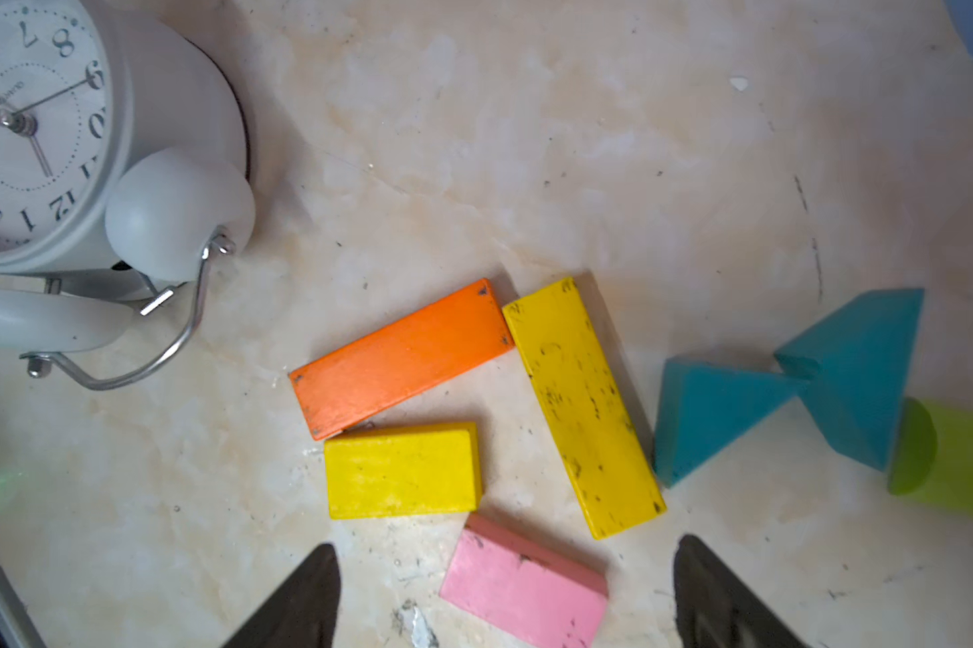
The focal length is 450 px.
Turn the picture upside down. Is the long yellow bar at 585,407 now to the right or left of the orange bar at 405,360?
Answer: left
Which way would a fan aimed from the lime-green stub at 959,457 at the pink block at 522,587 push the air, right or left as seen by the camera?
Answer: left
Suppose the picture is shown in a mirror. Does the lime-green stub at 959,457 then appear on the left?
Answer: yes
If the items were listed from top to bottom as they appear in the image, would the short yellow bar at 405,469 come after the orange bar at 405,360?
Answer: yes
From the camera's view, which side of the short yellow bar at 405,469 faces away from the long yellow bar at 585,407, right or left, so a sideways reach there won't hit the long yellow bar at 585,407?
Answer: left
